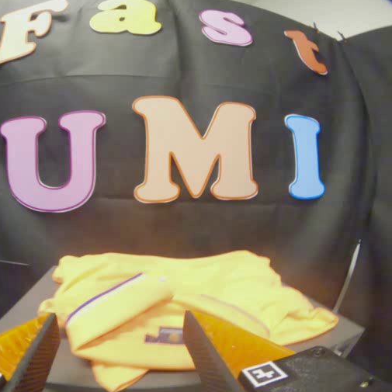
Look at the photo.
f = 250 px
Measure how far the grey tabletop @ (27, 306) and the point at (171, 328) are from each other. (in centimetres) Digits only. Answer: 17.2
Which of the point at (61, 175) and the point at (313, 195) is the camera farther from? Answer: point at (313, 195)
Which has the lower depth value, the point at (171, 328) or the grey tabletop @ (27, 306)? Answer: point at (171, 328)
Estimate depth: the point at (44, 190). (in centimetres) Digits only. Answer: 57.3
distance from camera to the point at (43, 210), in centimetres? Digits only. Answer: 57.6
